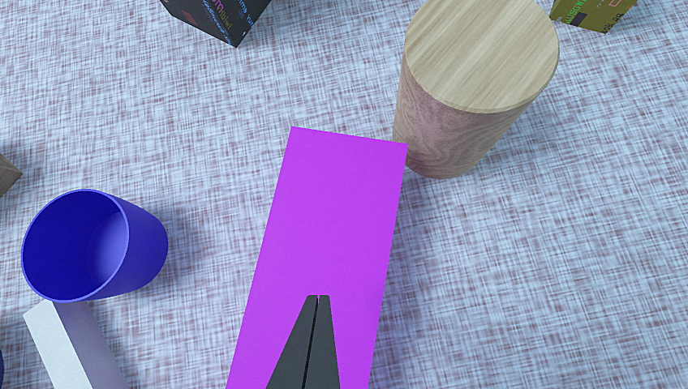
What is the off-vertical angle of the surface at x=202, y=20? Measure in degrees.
About 0°
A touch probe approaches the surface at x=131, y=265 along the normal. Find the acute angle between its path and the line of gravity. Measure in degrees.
About 89°
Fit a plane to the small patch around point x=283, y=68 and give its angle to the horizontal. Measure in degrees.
About 0°
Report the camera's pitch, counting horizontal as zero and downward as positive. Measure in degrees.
About 75°
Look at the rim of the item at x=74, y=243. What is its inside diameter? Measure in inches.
About 2.0 inches
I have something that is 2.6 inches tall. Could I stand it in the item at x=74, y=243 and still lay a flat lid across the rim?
No
